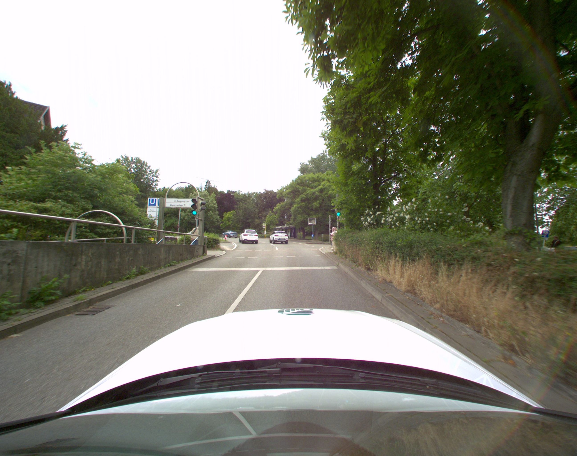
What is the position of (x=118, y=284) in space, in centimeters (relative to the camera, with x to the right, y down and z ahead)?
(-441, 145, 549)

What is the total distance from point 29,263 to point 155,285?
2521 mm

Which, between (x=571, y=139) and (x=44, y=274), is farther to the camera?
(x=571, y=139)

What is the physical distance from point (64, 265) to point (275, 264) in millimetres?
6312

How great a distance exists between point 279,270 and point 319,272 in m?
1.48

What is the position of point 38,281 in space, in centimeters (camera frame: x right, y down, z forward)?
(-463, 99, 394)

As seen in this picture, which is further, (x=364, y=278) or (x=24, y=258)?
(x=364, y=278)

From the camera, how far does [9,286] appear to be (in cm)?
354

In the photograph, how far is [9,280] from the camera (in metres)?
3.52

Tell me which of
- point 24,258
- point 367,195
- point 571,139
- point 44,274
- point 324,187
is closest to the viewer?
point 24,258

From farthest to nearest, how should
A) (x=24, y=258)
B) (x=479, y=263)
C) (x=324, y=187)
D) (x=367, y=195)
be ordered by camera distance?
(x=324, y=187) → (x=367, y=195) → (x=24, y=258) → (x=479, y=263)

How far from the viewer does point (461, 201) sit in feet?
20.2

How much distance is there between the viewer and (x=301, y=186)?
118ft

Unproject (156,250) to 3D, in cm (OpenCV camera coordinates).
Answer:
(-466, 82, 741)

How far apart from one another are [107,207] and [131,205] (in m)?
0.82

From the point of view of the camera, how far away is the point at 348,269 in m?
7.10

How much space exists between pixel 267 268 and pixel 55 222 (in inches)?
263

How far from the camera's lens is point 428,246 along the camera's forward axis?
416cm

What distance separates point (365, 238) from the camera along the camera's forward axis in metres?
6.81

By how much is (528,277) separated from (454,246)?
4.06 ft

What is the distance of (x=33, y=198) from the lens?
7345 mm

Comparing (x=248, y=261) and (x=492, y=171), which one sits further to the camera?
(x=248, y=261)

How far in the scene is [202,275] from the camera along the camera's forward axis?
23.4 feet
